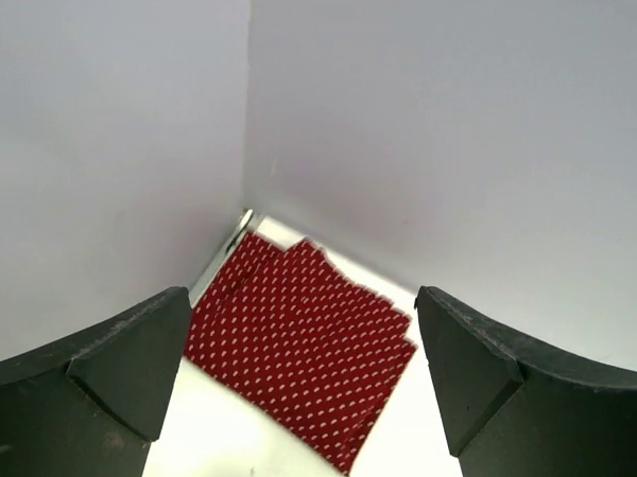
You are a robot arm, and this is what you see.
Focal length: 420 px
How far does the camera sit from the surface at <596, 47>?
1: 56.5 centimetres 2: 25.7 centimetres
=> 2: 25.7 centimetres
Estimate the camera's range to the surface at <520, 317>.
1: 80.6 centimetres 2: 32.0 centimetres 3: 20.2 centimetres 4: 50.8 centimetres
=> 4: 50.8 centimetres
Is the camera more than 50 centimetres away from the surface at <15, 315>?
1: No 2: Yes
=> 1: No
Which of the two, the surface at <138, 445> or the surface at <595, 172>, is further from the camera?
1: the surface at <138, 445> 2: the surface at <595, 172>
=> 2: the surface at <595, 172>
